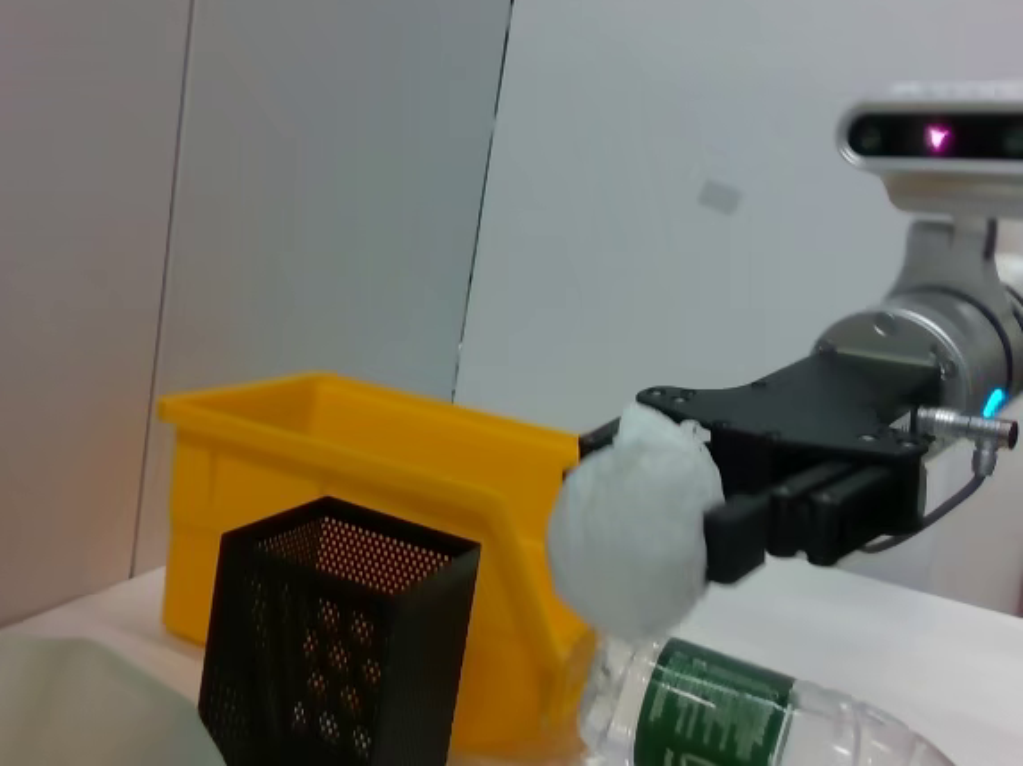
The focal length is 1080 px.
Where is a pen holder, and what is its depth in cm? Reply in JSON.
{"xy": [336, 641], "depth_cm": 36.0}
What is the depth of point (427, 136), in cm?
83.4
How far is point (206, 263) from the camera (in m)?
0.620
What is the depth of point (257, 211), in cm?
65.4
